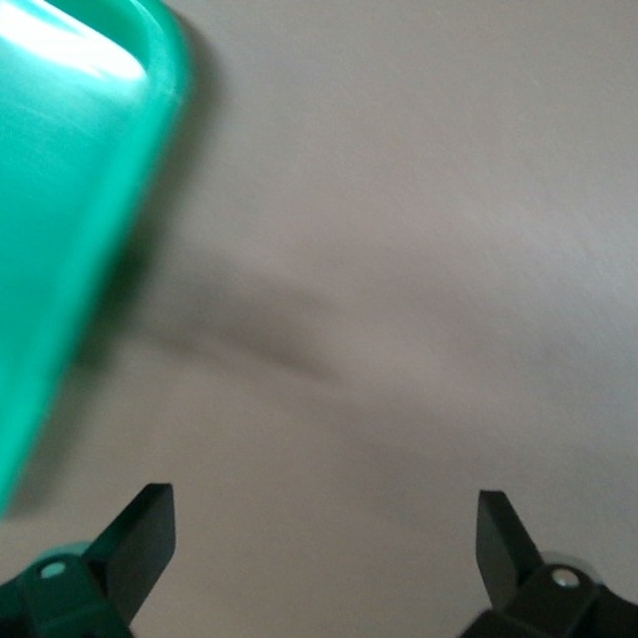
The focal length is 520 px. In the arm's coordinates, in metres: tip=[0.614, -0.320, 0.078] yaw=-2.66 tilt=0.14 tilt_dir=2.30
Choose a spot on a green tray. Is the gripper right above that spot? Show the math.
Green tray: at (57, 96)
Where the gripper would land: (331, 415)
Gap right in the image ≈ -0.105 m
Gap up in the image ≈ 0.143 m
Image right, in the arm's axes = (cos(yaw), sin(yaw)) = (cos(-2.66), sin(-2.66)) = (-0.886, -0.463)
Image up, in the arm's axes = (-sin(yaw), cos(yaw)) = (0.463, -0.886)
Move = gap right × image right + gap up × image up = -0.105 × (-0.886, -0.463) + 0.143 × (0.463, -0.886) = (0.159, -0.078) m
New position = tip + move = (0.614, -0.320) + (0.159, -0.078) = (0.773, -0.398) m
Distance to move = √(0.159² + (-0.078)²) = 0.177 m
Lined up (within 0.02 m)? 0.177 ≥ 0.02, so no
